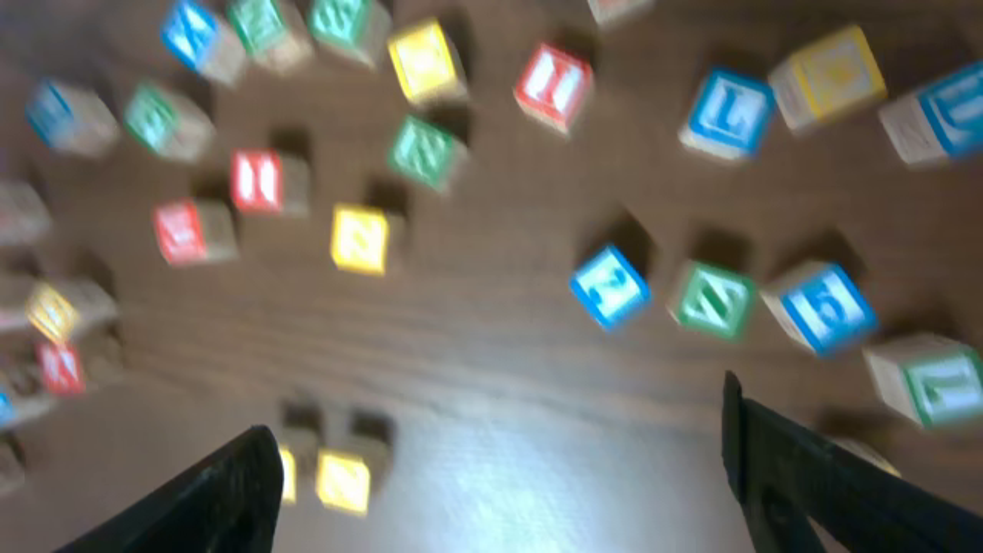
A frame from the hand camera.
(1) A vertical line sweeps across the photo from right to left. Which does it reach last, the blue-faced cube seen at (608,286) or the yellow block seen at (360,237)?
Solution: The yellow block
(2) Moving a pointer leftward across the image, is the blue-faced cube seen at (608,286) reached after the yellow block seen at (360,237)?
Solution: No
